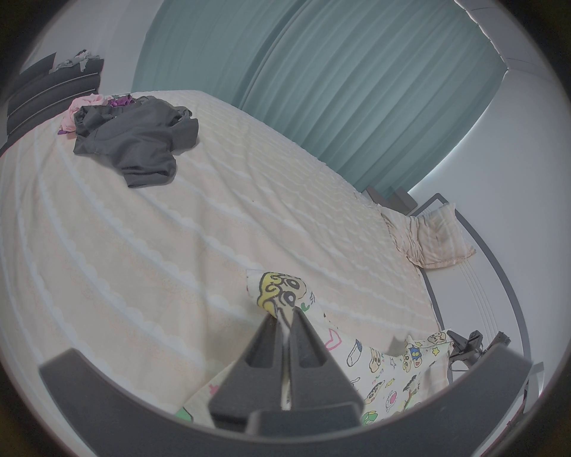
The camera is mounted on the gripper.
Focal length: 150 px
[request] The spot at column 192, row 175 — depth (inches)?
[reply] Approximately 11.6 inches.
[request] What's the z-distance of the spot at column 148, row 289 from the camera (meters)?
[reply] Close to 0.142 meters.
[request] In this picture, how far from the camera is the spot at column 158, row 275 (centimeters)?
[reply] Its depth is about 15.9 centimeters.
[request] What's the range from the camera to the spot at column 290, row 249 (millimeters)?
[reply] I'd say 314 millimeters.
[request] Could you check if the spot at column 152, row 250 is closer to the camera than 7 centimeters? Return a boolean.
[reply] false
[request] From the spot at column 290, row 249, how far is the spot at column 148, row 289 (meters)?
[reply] Just about 0.250 meters.
